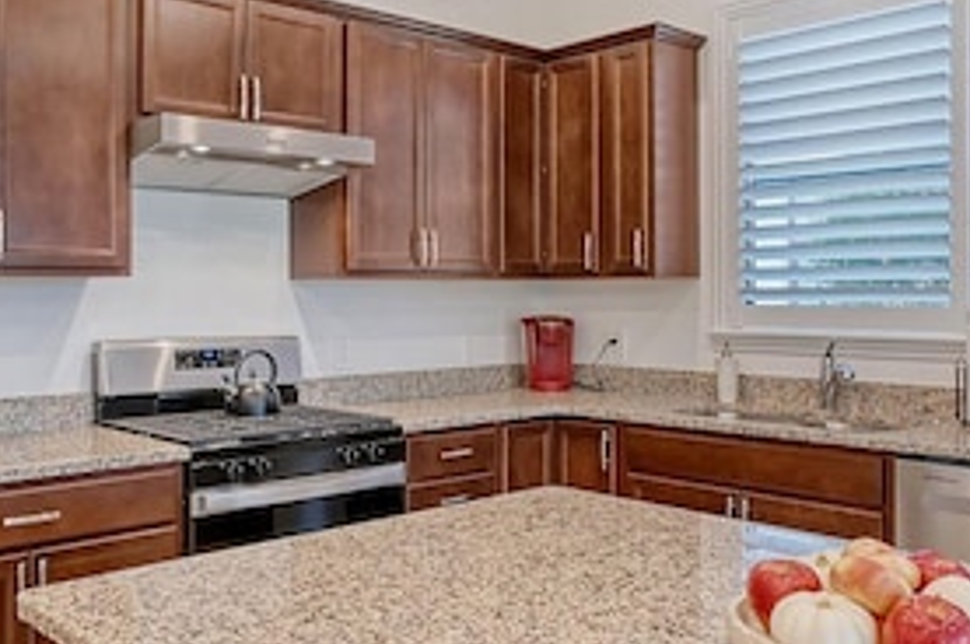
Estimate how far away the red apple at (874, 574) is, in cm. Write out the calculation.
Opposite edges: (840, 552), (911, 597)
Real span ≈ 9.6 cm
Span in pixels = √((911 − 840)² + (597 − 552)²) = 84 px
Focal length ≈ 1040 px
Distance = focal length × real span ÷ span in pixels = 1040 × 9.6 ÷ 84 = 118.9 cm
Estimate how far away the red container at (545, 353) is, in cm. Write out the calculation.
Opposite edges: (548, 314), (548, 392)
Real span ≈ 34.0 cm
Span in pixels = 392 − 314 = 78 px
Distance = focal length × real span ÷ span in pixels = 1040 × 34.0 ÷ 78 = 453.3 cm
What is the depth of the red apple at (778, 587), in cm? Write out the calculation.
Opposite edges: (748, 607), (810, 563)
Real span ≈ 9.2 cm
Span in pixels = √((810 − 748)² + (607 − 563)²) = 76 px
Distance = focal length × real span ÷ span in pixels = 1040 × 9.2 ÷ 76 = 125.9 cm
